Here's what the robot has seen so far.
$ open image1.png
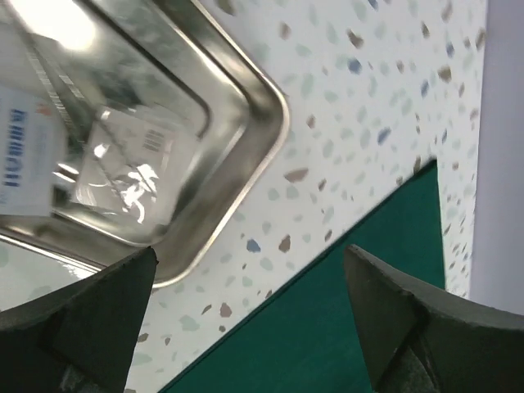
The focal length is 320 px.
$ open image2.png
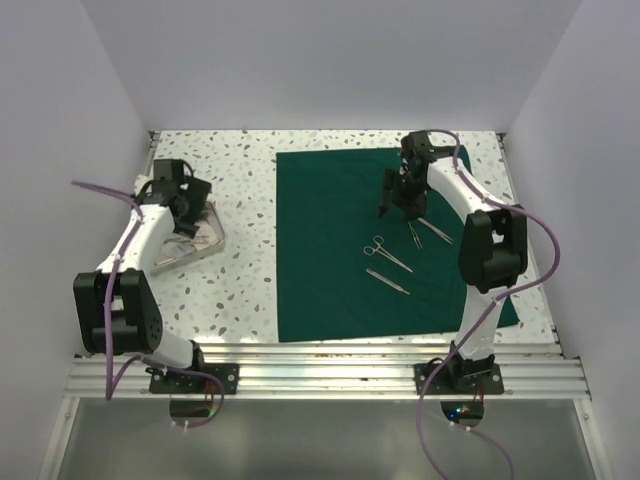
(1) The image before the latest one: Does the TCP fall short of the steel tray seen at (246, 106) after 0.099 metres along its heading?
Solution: Yep
